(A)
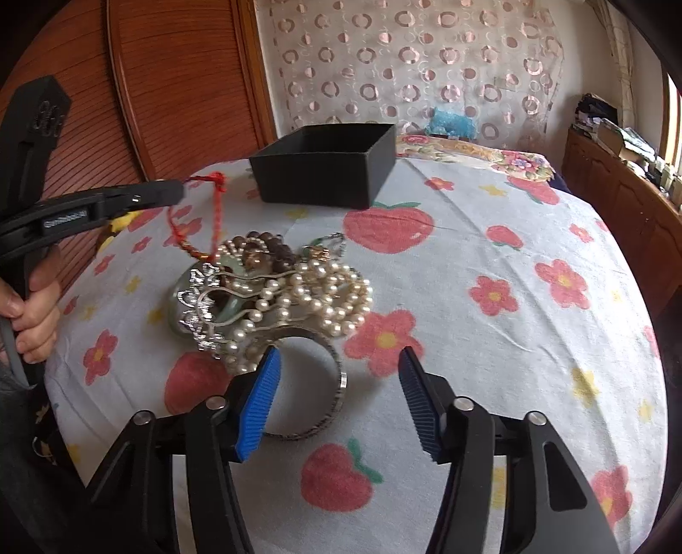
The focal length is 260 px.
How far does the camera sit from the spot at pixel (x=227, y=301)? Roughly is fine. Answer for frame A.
15 centimeters

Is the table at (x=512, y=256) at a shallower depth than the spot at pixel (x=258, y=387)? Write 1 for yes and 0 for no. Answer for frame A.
0

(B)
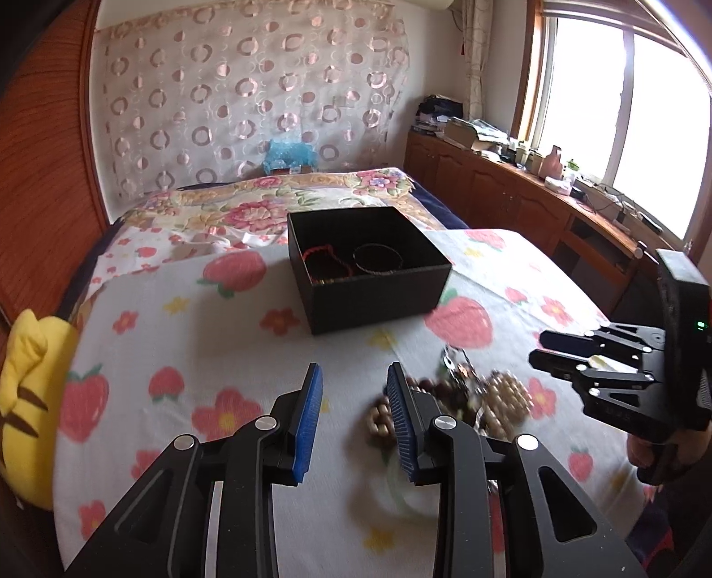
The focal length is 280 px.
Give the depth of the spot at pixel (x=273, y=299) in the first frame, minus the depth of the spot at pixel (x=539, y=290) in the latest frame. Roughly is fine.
-16 centimeters

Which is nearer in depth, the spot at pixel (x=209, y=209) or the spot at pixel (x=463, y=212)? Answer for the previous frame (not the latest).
The spot at pixel (x=463, y=212)

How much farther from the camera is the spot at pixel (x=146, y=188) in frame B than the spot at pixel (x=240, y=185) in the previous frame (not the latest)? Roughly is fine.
117 centimeters

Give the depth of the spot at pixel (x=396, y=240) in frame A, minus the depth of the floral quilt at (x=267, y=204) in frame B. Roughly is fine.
-88 centimeters

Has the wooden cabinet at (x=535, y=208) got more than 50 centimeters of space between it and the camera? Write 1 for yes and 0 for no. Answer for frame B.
1

